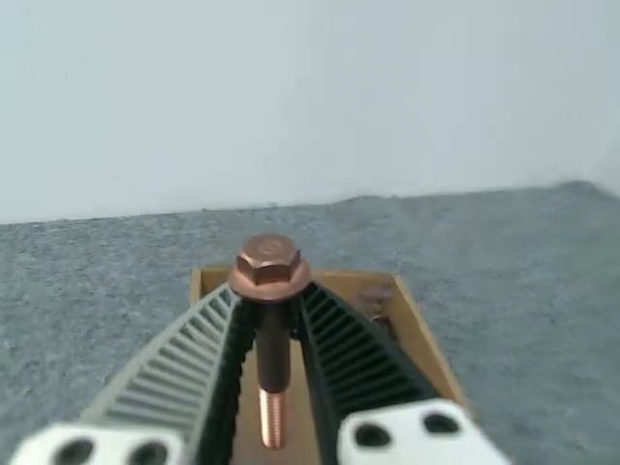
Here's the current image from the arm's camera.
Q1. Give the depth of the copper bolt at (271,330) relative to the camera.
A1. 12.7cm

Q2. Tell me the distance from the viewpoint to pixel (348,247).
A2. 49.2cm

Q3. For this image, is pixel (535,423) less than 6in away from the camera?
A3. Nope

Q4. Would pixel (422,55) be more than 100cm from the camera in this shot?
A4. Nope

